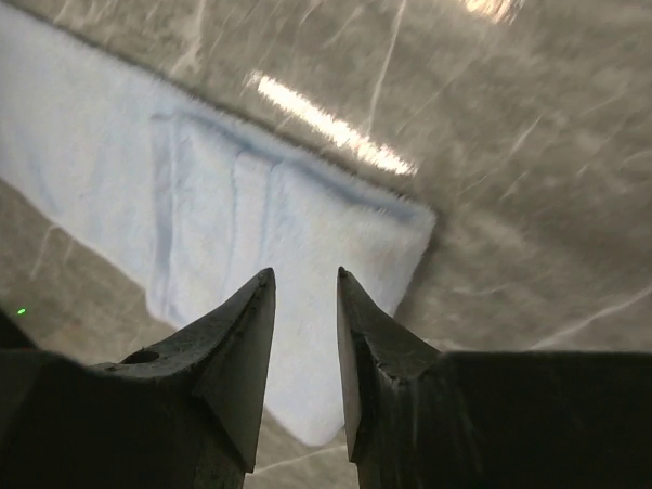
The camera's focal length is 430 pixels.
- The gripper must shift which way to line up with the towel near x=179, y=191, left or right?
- Left.
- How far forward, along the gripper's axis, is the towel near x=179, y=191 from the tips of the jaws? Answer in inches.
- 4.2 inches.
